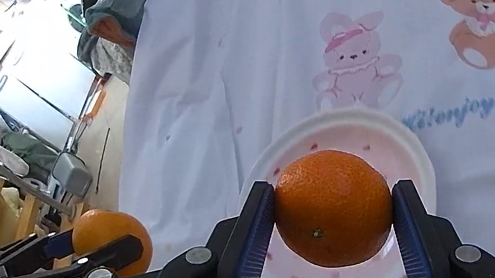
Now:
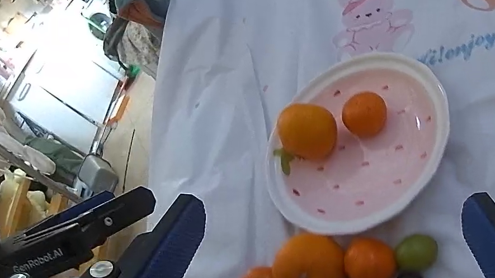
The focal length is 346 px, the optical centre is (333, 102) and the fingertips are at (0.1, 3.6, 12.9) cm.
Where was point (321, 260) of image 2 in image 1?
out of view
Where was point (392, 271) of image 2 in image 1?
out of view
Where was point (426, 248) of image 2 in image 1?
out of view
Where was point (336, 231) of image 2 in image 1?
out of view
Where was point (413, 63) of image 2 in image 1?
[399, 127]
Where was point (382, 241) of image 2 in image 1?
out of view
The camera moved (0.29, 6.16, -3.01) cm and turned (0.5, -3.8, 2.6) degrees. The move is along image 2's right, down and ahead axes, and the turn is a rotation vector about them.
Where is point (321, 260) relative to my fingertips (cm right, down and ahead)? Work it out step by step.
Match in image 1: out of view, so can't triangulate
Estimated depth ≈ 25.2 cm
Right of the camera ≈ -0.9 cm
Down from the camera ≈ 12.4 cm
Offset = (right, down, depth) − fingertips = (-0.9, 12.4, 25.2) − (0.1, 3.6, 12.9) = (-1.0, 8.8, 12.3) cm
Is that point where the fingertips would close? no
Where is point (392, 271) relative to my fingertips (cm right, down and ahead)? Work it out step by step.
Match in image 1: out of view, so can't triangulate
Estimated depth ≈ 23.9 cm
Right of the camera ≈ 4.5 cm
Down from the camera ≈ 12.9 cm
Offset = (right, down, depth) − fingertips = (4.5, 12.9, 23.9) − (0.1, 3.6, 12.9) = (4.4, 9.3, 11.0) cm
Is that point where the fingertips would close? no
